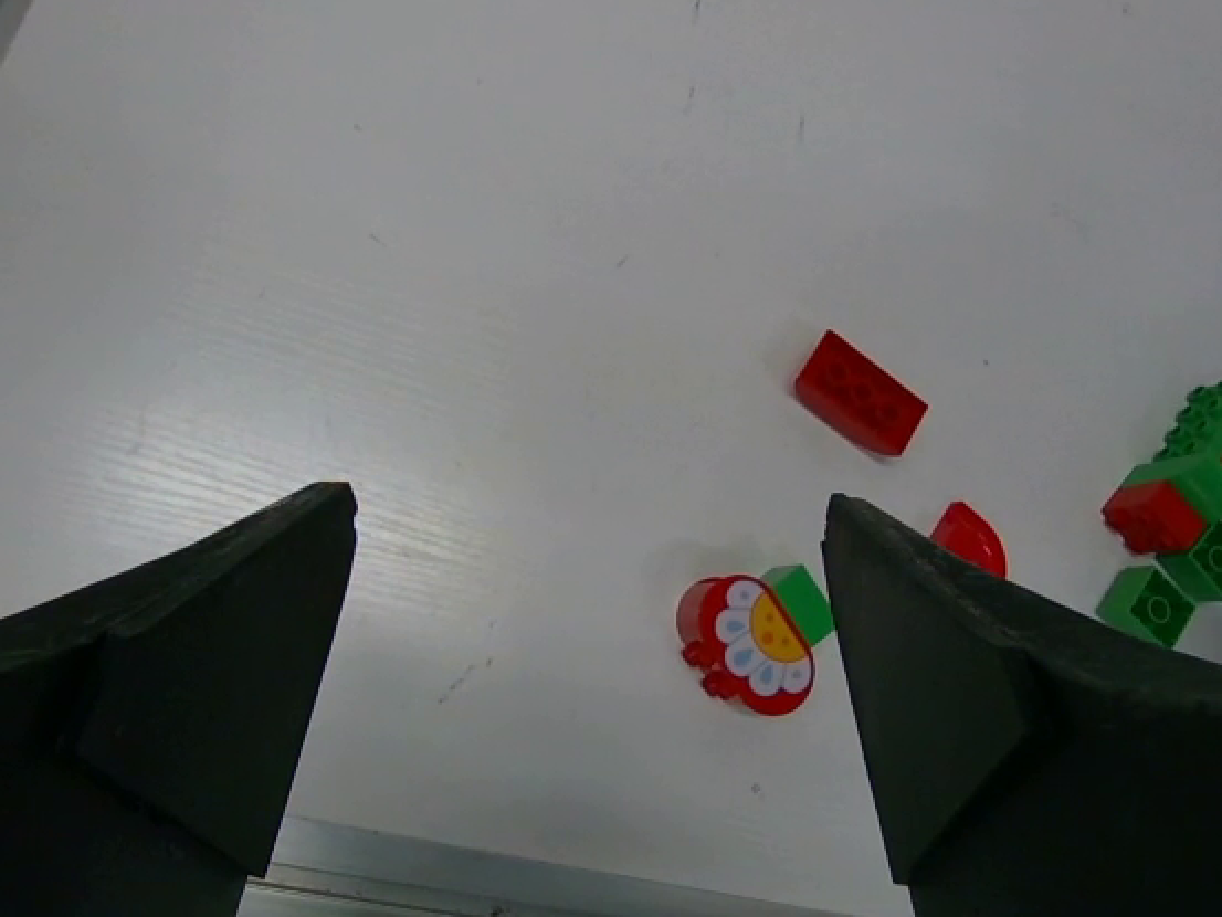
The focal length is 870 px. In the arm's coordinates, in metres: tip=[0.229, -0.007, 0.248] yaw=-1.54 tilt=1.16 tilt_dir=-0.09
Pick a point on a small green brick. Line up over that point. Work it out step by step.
Small green brick: at (1141, 604)
Spot straight below the gripper: (463, 588)
Offset right in the image ≈ 0.336 m
Offset up in the image ≈ -0.002 m
Image right, in the arm's axes = (cos(yaw), sin(yaw)) = (cos(-1.54), sin(-1.54)) = (0.031, -1.000)
Image up, in the arm's axes = (-sin(yaw), cos(yaw)) = (1.000, 0.031)
Move = offset right × image right + offset up × image up = 0.336 × (0.031, -1.000) + (-0.002) × (1.000, 0.031) = (0.008, -0.336) m
Target = tip + move = (0.229, -0.007) + (0.008, -0.336) = (0.237, -0.343) m
Length of the move = √(0.008² + (-0.336)²) = 0.336 m
Lined up before the move (within 0.02 m)? 0.336 ≥ 0.02, so no
